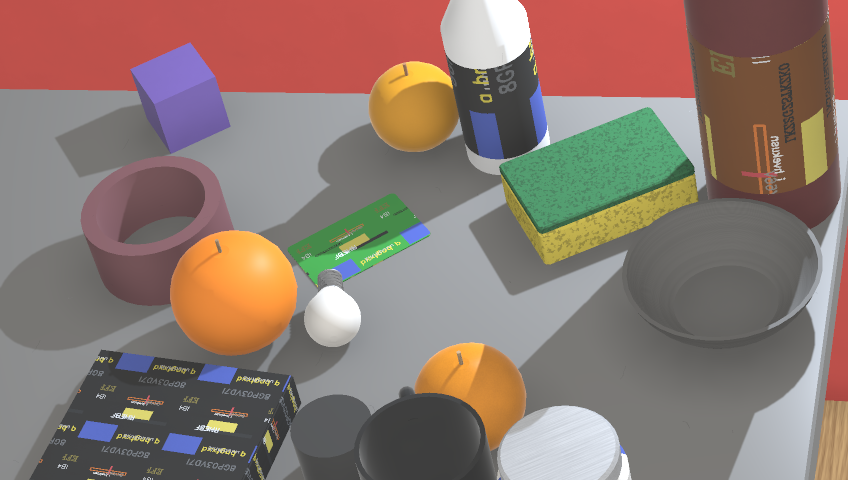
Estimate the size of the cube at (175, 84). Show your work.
Actual size ≈ 6.7 cm
Edge pixels: (162, 55), (200, 139)
Size in the image = √((200 - 162)² + (139 - 55)²) = 92 px
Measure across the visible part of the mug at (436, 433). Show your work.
Actual size ≈ 7.3 cm
Edge pixels: (359, 433), (485, 433)
Size in the image = 485 - 359 = 126 px
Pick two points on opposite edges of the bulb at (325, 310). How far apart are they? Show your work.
Actual size ≈ 3.4 cm
Edge pixels: (304, 322), (351, 298)
Size in the image = √((351 - 304)² + (322 - 298)²) = 53 px
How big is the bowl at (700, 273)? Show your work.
Actual size ≈ 12.4 cm
Edge pixels: (622, 273), (821, 273)
Size in the image = 821 - 622 = 199 px
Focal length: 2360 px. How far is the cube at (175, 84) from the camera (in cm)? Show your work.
Distance from the camera = focal length × actual size / size in the image = 2360 × 6.7 / 92 = 171.9 cm
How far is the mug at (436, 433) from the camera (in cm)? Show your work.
Distance from the camera = focal length × actual size / size in the image = 2360 × 7.3 / 126 = 136.7 cm
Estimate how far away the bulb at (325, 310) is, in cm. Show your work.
Distance from the camera = focal length × actual size / size in the image = 2360 × 3.4 / 53 = 151.4 cm
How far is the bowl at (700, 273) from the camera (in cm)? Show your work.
Distance from the camera = focal length × actual size / size in the image = 2360 × 12.4 / 199 = 147.1 cm
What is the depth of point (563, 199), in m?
1.55
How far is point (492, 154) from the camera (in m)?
1.61
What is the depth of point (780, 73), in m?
1.44
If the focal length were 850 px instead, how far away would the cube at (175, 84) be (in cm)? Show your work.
Distance from the camera = focal length × actual size / size in the image = 850 × 6.7 / 92 = 61.9 cm
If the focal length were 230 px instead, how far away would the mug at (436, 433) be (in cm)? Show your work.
Distance from the camera = focal length × actual size / size in the image = 230 × 7.3 / 126 = 13.3 cm
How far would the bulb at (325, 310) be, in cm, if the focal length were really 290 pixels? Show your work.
Distance from the camera = focal length × actual size / size in the image = 290 × 3.4 / 53 = 18.6 cm
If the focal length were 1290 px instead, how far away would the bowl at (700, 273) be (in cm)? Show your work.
Distance from the camera = focal length × actual size / size in the image = 1290 × 12.4 / 199 = 80.4 cm
